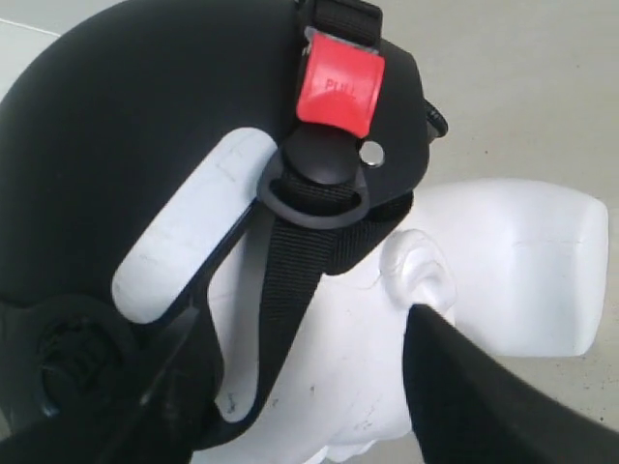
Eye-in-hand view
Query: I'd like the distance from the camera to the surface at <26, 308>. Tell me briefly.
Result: 15.1 centimetres from the camera.
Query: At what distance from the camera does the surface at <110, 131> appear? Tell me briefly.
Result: Around 15.3 centimetres.
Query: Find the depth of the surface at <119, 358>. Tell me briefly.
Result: 13.7 centimetres, roughly.
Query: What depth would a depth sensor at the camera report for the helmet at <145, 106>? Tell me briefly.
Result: Approximately 15.3 centimetres.
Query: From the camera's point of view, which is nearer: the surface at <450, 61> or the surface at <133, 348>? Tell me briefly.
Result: The surface at <133, 348>, by the look of it.
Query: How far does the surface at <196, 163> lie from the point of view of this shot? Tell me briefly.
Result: Somewhere near 14.6 centimetres.
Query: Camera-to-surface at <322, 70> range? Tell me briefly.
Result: I'd estimate 13.7 centimetres.
